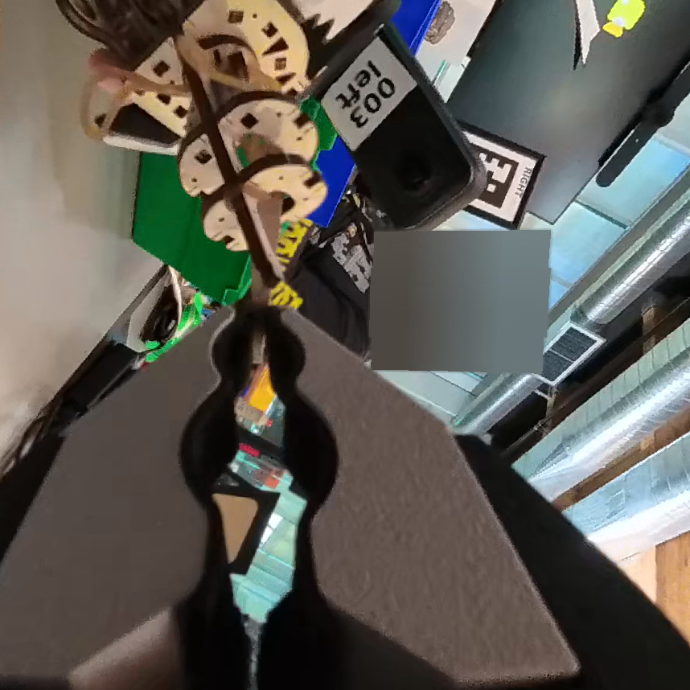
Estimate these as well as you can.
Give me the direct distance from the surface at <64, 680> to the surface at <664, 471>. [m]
approx. 4.03 m
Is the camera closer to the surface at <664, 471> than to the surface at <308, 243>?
no
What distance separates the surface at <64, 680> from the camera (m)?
approx. 0.06 m
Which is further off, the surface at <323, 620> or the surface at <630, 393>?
the surface at <630, 393>
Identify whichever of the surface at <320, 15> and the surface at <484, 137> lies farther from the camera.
the surface at <484, 137>
